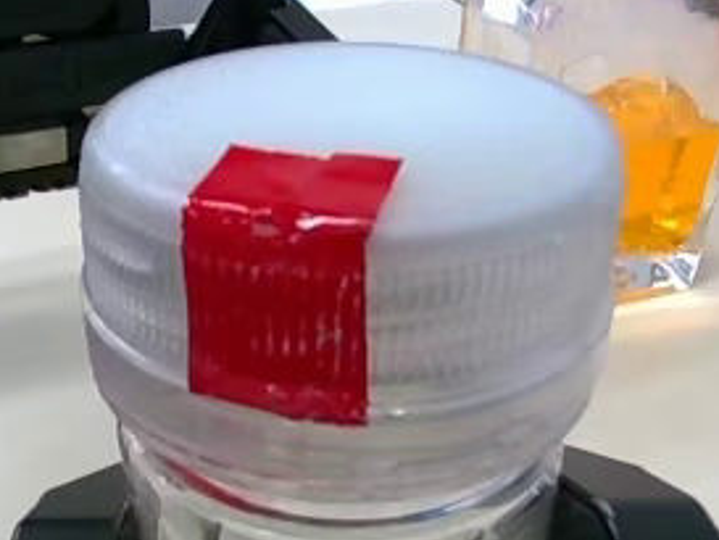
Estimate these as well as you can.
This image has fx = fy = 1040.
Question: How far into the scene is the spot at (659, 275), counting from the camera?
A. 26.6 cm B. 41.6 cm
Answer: B

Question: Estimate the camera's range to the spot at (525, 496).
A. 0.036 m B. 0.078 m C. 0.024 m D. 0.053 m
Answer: B

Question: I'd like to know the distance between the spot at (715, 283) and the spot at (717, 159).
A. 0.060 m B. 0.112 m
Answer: A

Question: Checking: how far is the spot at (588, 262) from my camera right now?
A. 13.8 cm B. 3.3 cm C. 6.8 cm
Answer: C

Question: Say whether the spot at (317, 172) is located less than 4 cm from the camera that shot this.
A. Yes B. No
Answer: B

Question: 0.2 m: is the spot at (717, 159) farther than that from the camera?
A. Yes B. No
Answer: A

